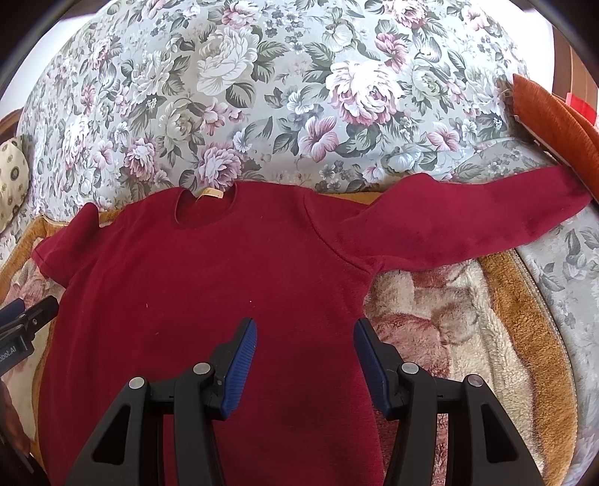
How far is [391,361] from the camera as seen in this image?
81mm

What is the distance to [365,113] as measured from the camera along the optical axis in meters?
0.274

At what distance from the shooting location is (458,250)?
0.202 meters

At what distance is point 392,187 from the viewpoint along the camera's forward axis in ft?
0.820

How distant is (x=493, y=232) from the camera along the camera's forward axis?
19.4 centimetres

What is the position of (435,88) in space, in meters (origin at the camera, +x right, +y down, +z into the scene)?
(0.217, -0.286, 0.242)

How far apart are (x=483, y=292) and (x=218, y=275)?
10.50 inches

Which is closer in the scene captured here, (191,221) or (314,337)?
(314,337)

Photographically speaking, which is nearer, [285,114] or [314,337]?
[314,337]

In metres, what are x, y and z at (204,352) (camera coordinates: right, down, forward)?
(-0.070, 0.063, 0.149)

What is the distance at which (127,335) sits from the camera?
0.155 metres

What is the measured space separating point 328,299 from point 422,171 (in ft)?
0.895

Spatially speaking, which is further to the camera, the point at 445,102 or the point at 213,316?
the point at 445,102

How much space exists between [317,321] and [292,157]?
0.799 feet

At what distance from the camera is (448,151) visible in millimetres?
279

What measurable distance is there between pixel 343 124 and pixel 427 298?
25.7cm

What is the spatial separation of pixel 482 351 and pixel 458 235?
124mm

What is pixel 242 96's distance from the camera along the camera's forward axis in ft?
0.875

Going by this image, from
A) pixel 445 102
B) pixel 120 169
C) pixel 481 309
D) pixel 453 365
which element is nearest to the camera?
pixel 453 365

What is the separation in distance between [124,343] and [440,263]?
0.311 m

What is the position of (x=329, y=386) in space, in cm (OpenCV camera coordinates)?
(1.8, 7.6, 13.1)

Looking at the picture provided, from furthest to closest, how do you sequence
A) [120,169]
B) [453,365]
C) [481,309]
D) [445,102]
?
[120,169] > [445,102] > [481,309] > [453,365]

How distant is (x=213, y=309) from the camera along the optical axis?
17.7 cm
